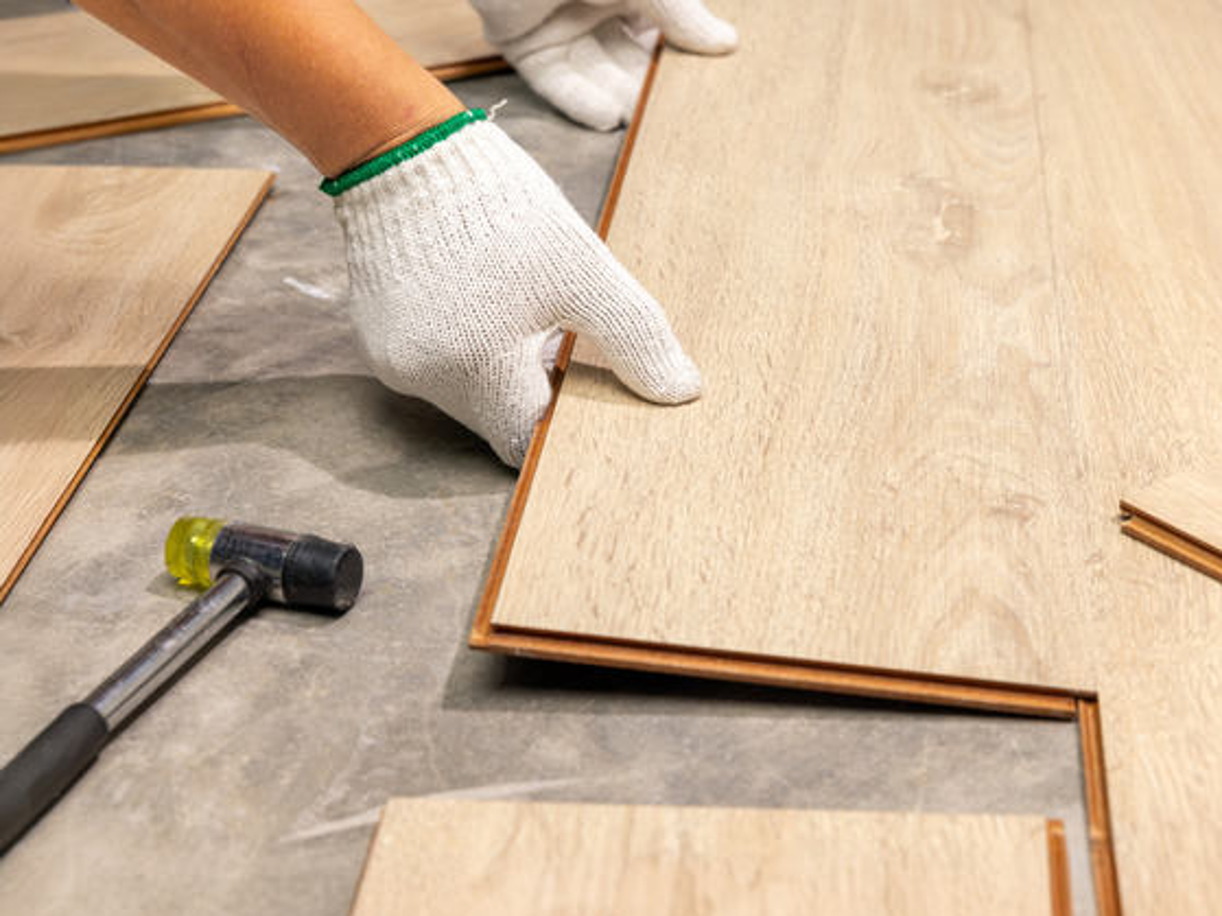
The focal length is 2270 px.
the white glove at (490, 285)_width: 0.105 m
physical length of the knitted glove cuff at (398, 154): 0.074 m
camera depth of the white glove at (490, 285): 0.928 m
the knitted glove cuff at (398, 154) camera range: 0.914 m
